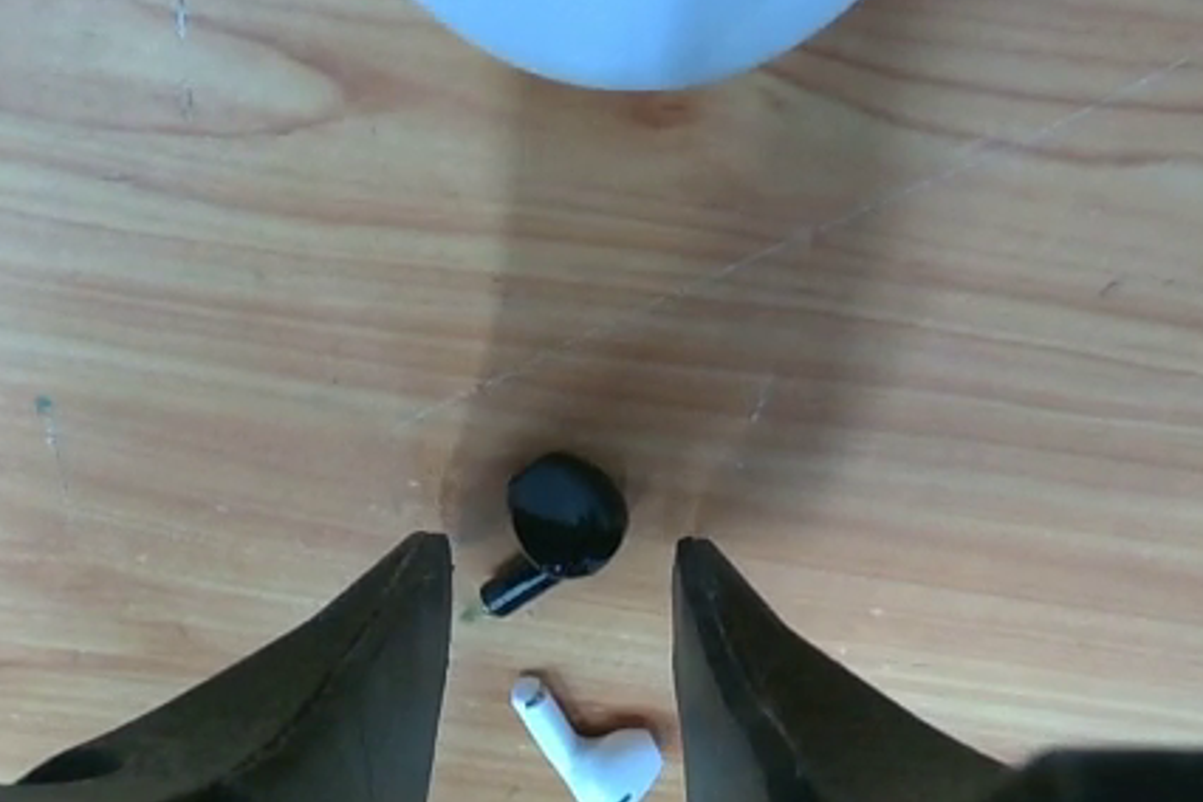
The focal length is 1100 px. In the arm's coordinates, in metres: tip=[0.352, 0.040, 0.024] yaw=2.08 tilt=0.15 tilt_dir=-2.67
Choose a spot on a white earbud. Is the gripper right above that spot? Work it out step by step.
White earbud: pixel (611, 769)
Spot straight below the gripper: (559, 565)
Gap right in the image ≈ 0.007 m
Gap up in the image ≈ -0.053 m
Image right, in the arm's axes = (cos(yaw), sin(yaw)) = (cos(2.08), sin(2.08)) = (-0.487, 0.873)
Image up, in the arm's axes = (-sin(yaw), cos(yaw)) = (-0.873, -0.487)
Move = gap right · image right + gap up · image up = 0.007 · (-0.487, 0.873) + (-0.053) · (-0.873, -0.487) = (0.043, 0.032) m
New position = tip + move = (0.352, 0.040) + (0.043, 0.032) = (0.395, 0.072) m
Length of the move = √(0.043² + 0.032²) = 0.054 m
Lined up (within 0.02 m)? 0.054 ≥ 0.02, so no
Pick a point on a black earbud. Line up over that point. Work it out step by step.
Black earbud: pixel (569, 512)
Spot straight below the gripper: (559, 565)
Gap right in the image ≈ 0.001 m
Gap up in the image ≈ 0.008 m
Image right, in the arm's axes = (cos(yaw), sin(yaw)) = (cos(2.08), sin(2.08)) = (-0.487, 0.873)
Image up, in the arm's axes = (-sin(yaw), cos(yaw)) = (-0.873, -0.487)
Move = gap right · image right + gap up · image up = 0.001 · (-0.487, 0.873) + 0.008 · (-0.873, -0.487) = (-0.007, -0.003) m
New position = tip + move = (0.352, 0.040) + (-0.007, -0.003) = (0.345, 0.037) m
Length of the move = √((-0.007)² + (-0.003)²) = 0.008 m
Lined up before the move (within 0.02 m)? 0.008 < 0.02, so yes
